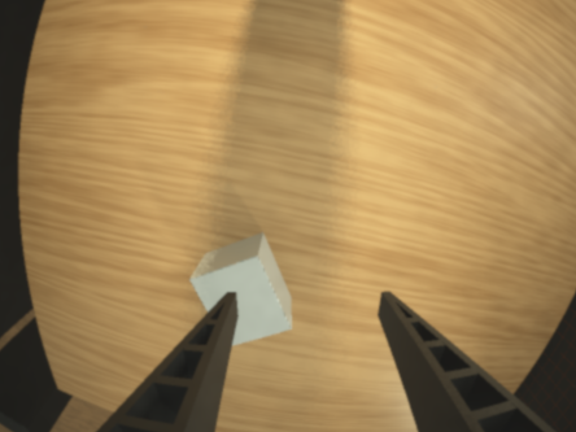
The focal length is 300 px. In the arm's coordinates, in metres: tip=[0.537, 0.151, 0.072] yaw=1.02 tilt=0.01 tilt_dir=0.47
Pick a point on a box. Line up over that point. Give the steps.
Box: pixel (249, 284)
Going straight down, the gripper lands at: (298, 220)
Offset right in the image ~ -0.039 m
Offset up in the image ~ -0.036 m
Image right, in the arm's axes = (cos(yaw), sin(yaw)) = (cos(1.02), sin(1.02)) = (0.523, 0.852)
Image up, in the arm's axes = (-sin(yaw), cos(yaw)) = (-0.852, 0.523)
Move = offset right * image right + offset up * image up = -0.039 * (0.523, 0.852) + (-0.036) * (-0.852, 0.523) = (0.010, -0.052) m
Goal = tip + move = (0.537, 0.151) + (0.010, -0.052) = (0.547, 0.099) m
Distance to move = sqrt(0.010**2 + (-0.052)**2) = 0.053 m
Lined up before the move (within 0.02 m)? 0.053 >= 0.02, so no
